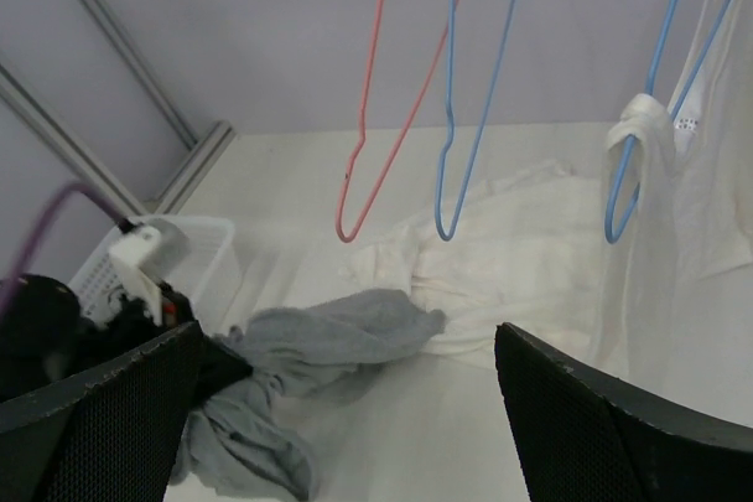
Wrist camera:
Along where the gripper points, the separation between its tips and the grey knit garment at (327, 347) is 17.1 centimeters.
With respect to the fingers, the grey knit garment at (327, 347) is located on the left.
